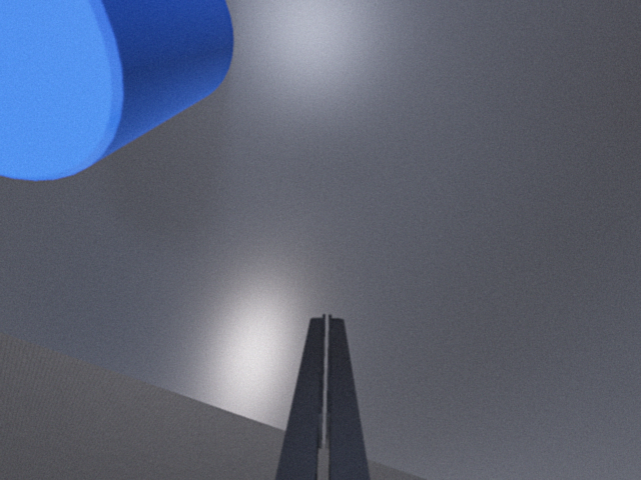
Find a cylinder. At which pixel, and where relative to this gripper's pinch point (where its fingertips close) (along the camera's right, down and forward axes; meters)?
(100, 75), offset (-0.034, -0.051, -0.047)

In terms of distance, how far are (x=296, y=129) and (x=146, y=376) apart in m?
0.189

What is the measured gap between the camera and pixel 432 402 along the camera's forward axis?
0.717 feet

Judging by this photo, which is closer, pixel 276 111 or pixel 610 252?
pixel 276 111

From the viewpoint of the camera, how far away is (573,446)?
24.9cm

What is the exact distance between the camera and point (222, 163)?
0.416ft

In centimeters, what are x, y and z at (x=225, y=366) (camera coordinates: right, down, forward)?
(-5.9, 7.9, 20.1)

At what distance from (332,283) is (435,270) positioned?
0.165 ft

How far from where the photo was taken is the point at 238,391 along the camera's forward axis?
0.216m

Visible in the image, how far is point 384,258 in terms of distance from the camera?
0.151 m

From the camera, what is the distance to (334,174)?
0.421 ft

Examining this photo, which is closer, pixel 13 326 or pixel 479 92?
pixel 479 92

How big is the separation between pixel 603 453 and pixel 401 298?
24.5cm

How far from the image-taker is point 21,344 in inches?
53.57

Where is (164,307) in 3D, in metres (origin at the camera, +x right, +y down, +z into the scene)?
(-0.084, 0.036, 0.173)

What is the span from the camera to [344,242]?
147mm

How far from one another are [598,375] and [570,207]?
0.134 metres

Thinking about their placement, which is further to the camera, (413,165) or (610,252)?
(610,252)
